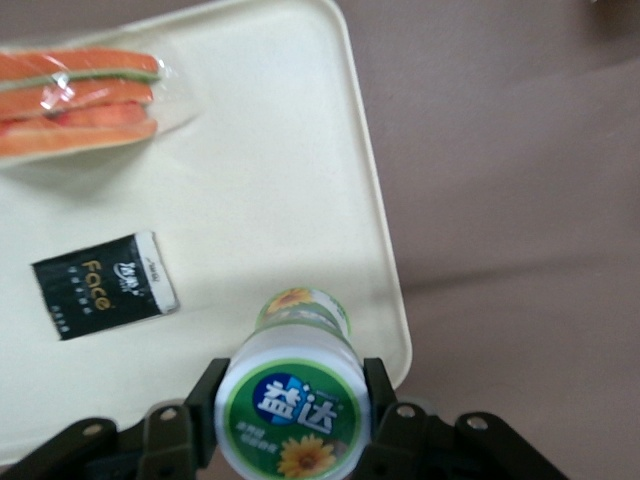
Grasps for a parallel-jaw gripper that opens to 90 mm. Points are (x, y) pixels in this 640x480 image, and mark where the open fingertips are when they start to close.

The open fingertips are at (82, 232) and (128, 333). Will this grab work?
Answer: Yes

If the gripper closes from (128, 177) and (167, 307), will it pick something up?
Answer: No

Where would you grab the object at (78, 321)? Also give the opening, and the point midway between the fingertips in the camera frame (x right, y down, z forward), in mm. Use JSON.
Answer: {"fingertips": [[98, 227], [134, 333]], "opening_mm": 76, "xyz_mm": [-140, 27, 258]}

